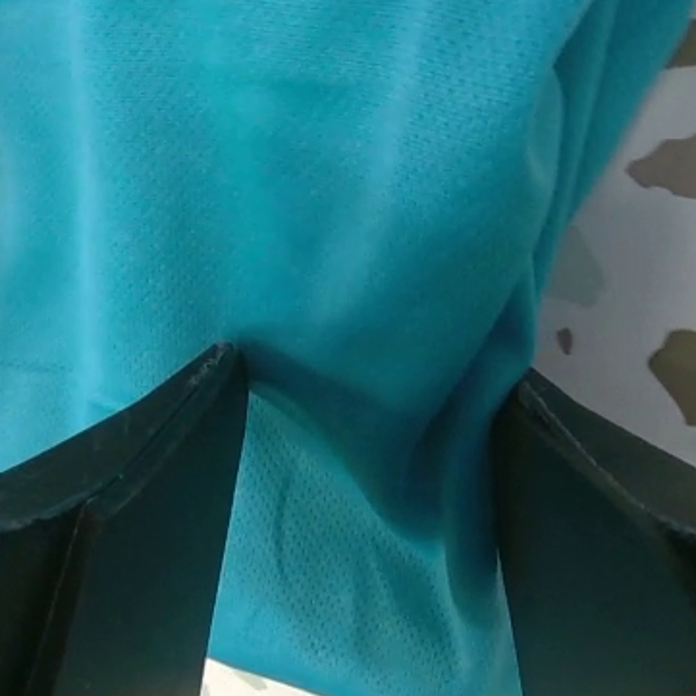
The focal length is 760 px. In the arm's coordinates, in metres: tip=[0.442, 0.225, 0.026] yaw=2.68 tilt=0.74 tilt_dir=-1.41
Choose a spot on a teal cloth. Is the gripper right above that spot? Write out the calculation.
Teal cloth: pixel (274, 74)
Spot straight below the gripper: (357, 359)
Error right in the picture: about -0.003 m
Error up in the picture: about 0.055 m
Picture right, in the arm's axes = (cos(yaw), sin(yaw)) = (cos(2.68), sin(2.68)) = (-0.895, 0.445)
Picture up, in the arm's axes = (-sin(yaw), cos(yaw)) = (-0.445, -0.895)
Move = error right * picture right + error up * picture up = -0.003 * (-0.895, 0.445) + 0.055 * (-0.445, -0.895) = (-0.022, -0.051) m
New position = tip + move = (0.442, 0.225) + (-0.022, -0.051) = (0.420, 0.174) m
Length of the move = sqrt((-0.022)^2 + (-0.051)^2) = 0.056 m
Lined up (within 0.02 m)? 0.056 >= 0.02, so no
